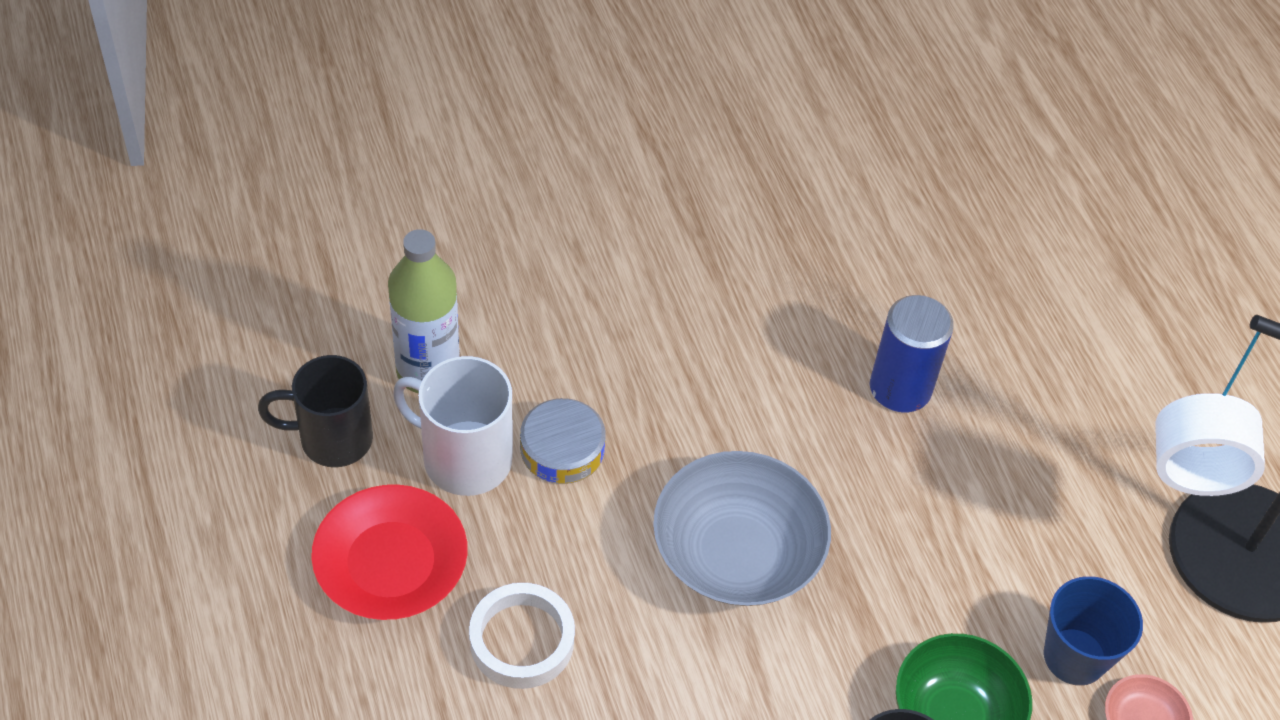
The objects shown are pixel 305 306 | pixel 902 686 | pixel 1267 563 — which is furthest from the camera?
pixel 305 306

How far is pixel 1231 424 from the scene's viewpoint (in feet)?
5.222

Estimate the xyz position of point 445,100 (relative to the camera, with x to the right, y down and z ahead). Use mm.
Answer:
(-225, -300, 2105)

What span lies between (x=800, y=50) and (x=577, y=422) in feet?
2.056

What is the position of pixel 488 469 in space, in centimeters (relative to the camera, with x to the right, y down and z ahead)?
(-14.7, 10.7, 176.8)

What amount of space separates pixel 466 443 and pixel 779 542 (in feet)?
1.057

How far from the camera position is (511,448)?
1.796m

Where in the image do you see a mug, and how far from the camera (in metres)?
(327, 395), 1.822 metres

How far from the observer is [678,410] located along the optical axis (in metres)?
1.869

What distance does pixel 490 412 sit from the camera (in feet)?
5.966

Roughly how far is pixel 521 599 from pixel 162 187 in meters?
0.654

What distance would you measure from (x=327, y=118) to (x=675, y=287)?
1.500 ft

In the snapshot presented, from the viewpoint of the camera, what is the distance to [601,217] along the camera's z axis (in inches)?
79.31

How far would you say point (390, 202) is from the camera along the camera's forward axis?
2010 mm

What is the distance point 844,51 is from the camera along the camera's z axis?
2187 mm

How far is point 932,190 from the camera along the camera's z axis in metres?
2.065

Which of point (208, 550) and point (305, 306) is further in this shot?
point (305, 306)
